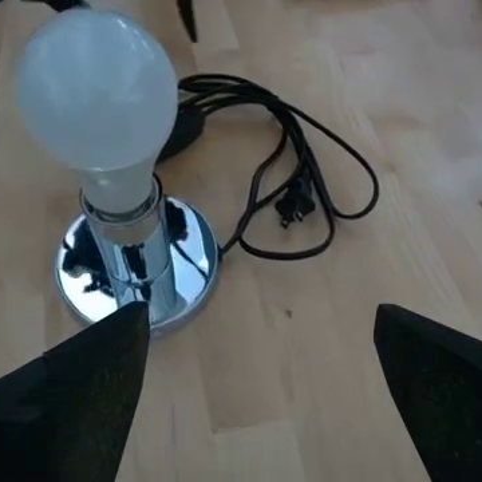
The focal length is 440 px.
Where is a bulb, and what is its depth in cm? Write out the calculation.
Location: (94, 78)
Endpoints: (41, 27), (155, 159)
Size in pixels = √((155 - 41)² + (159 - 27)²) = 174 px
Physical size ≈ 5.1 cm
Depth = focal length · physical size / size in pixels = 440 · 5.1 / 174 = 12.9 cm
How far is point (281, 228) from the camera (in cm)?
29.9
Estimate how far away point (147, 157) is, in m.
0.14
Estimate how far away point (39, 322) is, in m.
0.26
